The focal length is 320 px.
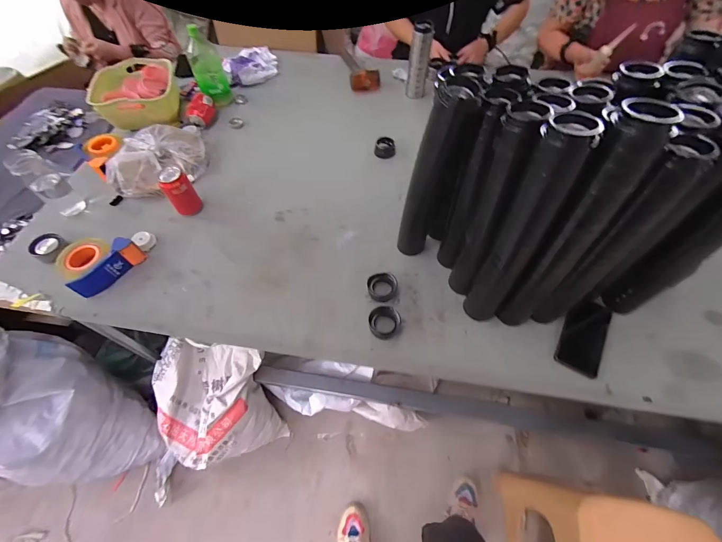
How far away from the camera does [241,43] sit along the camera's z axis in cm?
126.1

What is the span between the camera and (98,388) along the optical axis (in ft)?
3.19

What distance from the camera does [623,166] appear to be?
0.37m

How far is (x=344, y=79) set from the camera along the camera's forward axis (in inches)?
44.02

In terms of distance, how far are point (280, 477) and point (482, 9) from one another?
181.9cm

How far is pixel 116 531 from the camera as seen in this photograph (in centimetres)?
102.7

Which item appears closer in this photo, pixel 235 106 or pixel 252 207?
pixel 252 207

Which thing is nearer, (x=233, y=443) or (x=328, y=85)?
(x=233, y=443)

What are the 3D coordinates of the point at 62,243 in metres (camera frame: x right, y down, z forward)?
(-0.686, -0.063, 0.735)

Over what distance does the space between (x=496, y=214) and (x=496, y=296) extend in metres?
0.17

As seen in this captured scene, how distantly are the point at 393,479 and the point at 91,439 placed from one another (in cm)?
95.5

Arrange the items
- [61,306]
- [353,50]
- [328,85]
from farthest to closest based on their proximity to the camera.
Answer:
1. [353,50]
2. [328,85]
3. [61,306]

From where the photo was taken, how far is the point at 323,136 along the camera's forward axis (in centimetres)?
103.5

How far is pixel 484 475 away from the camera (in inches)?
42.93

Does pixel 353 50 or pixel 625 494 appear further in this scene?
pixel 353 50

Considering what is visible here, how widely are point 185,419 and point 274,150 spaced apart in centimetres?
89.7

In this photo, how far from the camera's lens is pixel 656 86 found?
0.50 m

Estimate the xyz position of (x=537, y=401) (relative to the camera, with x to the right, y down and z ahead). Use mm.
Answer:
(641, 474, 1162)

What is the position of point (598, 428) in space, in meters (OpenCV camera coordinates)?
(0.836, 0.554, 1.127)

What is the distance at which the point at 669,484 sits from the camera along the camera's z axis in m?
1.03

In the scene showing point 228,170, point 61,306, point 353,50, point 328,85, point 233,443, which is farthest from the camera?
point 353,50

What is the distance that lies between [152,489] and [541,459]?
4.338 ft

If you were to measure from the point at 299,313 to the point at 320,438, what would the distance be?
706mm
